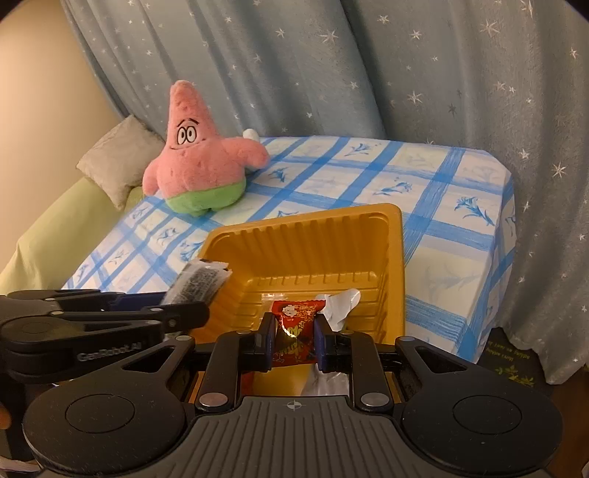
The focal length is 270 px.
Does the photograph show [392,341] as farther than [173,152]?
No

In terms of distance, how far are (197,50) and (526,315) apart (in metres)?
1.30

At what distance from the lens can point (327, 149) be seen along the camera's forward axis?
534 millimetres

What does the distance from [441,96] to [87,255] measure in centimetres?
161.9

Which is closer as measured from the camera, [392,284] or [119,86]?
[392,284]

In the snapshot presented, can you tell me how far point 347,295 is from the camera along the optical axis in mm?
242

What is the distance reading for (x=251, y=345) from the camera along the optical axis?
97mm

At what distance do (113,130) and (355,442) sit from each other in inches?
65.38

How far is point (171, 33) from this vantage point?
616 mm

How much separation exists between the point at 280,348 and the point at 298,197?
33.8 centimetres

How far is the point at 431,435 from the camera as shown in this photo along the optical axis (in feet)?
0.14

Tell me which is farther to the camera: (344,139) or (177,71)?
(177,71)

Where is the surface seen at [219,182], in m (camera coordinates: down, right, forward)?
(-0.119, -0.123, 0.435)

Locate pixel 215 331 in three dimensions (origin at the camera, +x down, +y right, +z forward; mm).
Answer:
(82, -84, 279)

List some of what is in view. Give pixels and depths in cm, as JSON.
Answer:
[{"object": "shiny foil wrapper", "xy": [296, 327], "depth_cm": 13.6}]

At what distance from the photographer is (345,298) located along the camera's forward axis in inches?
9.45

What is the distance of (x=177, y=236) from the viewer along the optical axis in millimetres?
481

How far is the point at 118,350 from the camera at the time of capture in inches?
4.11
